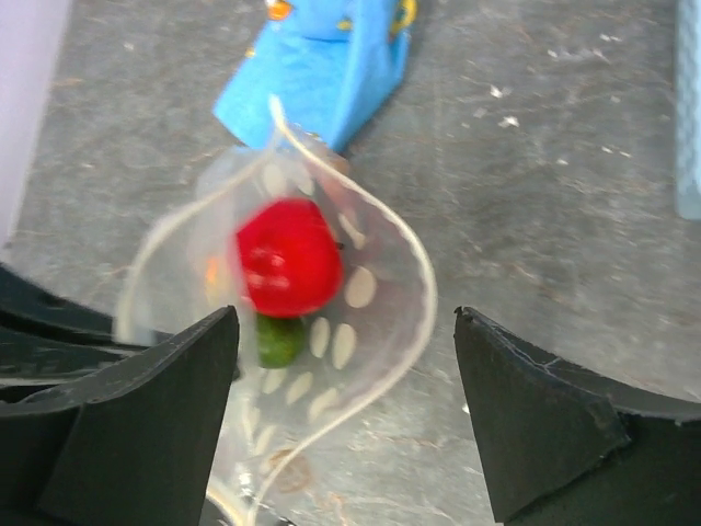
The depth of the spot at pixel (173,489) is 9.4 centimeters.
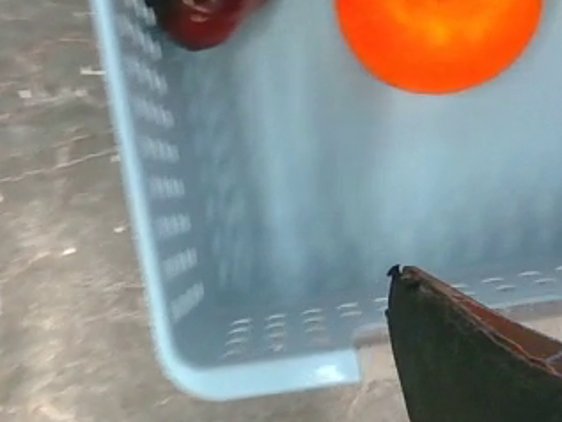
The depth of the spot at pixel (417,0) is 25.2 centimeters.
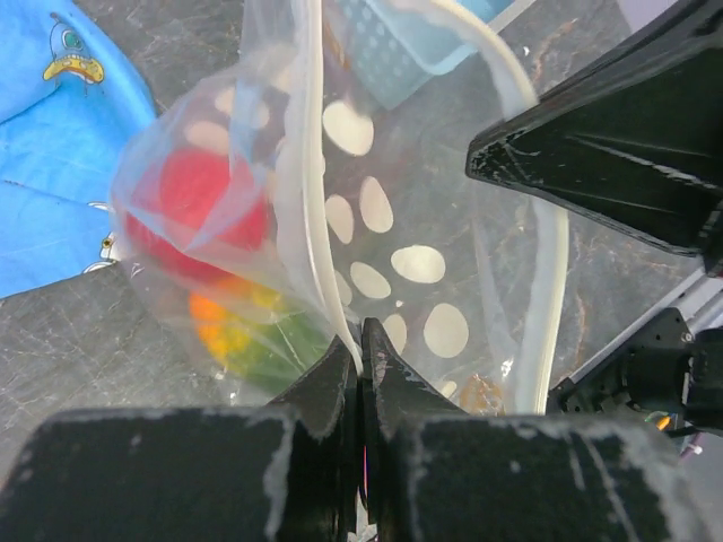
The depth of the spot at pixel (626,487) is 3.0 centimeters.
